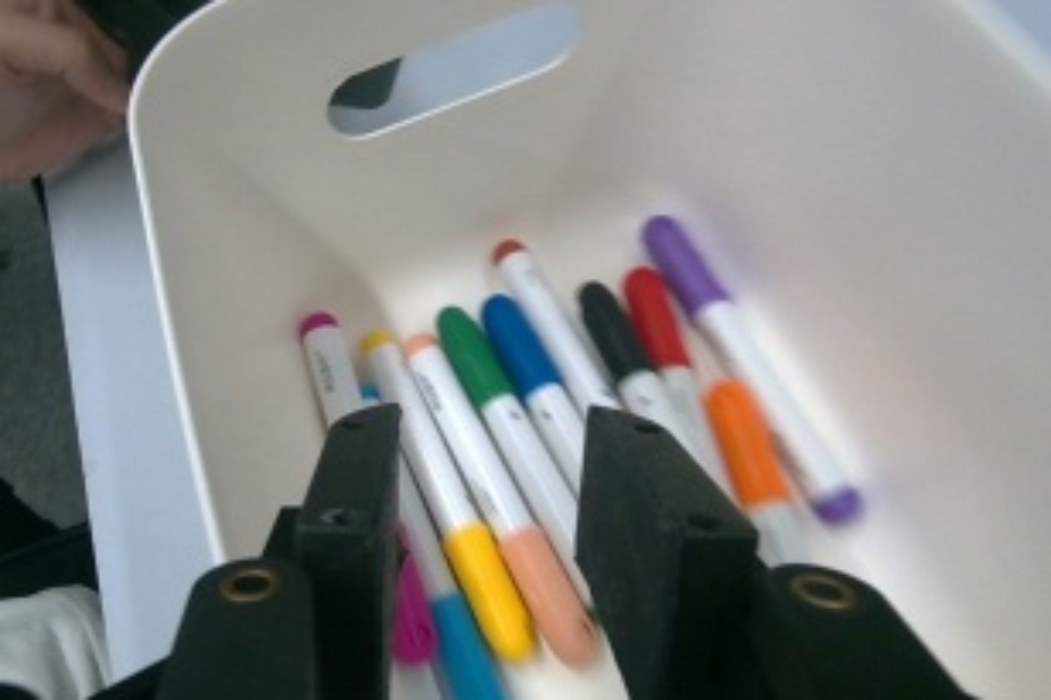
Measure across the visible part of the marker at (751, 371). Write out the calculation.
Physical size ≈ 12.9 cm
Opposite edges: (652, 218), (845, 516)
Size in pixels = √((845 − 652)² + (516 − 218)²) = 355 px
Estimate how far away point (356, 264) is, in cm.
29.0
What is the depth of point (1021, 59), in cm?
15.6
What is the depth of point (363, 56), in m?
0.215
